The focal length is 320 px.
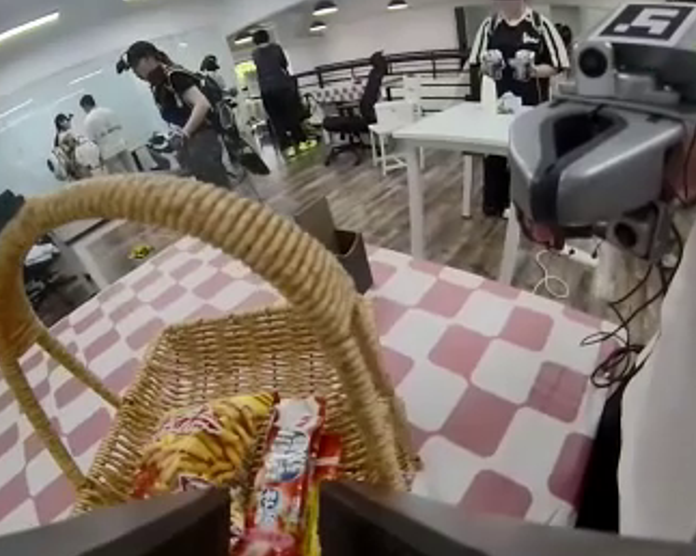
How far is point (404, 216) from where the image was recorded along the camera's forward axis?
2.370 meters

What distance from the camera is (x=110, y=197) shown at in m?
0.058

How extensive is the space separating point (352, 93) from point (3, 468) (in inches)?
161.00

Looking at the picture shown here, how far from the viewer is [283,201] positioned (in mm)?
2930

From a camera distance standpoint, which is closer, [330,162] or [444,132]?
[444,132]

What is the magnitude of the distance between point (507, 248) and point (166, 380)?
58.99 inches

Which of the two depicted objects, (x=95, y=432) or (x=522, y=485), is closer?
(x=522, y=485)

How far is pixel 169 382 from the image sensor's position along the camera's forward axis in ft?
0.622

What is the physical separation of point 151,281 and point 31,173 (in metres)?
4.460

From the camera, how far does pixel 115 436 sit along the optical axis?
0.138 meters

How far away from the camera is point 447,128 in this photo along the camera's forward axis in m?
1.405

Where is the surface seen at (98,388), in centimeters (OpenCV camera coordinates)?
(-13.2, 5.8, 13.2)

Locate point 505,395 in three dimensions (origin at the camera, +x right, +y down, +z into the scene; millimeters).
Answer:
(196, 135, 376)

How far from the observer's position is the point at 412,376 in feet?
1.359

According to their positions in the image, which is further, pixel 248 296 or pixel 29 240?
pixel 248 296

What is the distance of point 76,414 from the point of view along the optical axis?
1.246ft

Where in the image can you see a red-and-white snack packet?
(285,466)

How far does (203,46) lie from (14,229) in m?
5.644
